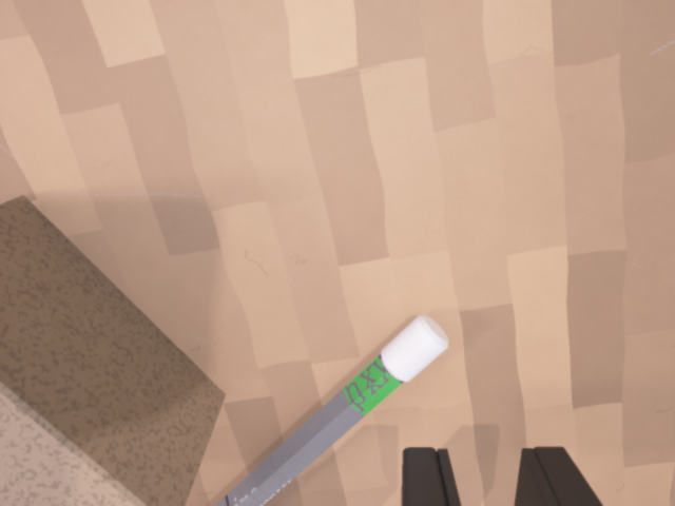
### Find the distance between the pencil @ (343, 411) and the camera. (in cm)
12 cm.

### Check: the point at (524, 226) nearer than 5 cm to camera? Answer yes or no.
No.

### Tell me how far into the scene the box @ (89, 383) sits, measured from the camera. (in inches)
4 in.

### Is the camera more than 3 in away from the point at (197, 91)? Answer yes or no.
Yes.

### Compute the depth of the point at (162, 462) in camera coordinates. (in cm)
10 cm.

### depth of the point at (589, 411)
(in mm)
131 mm.

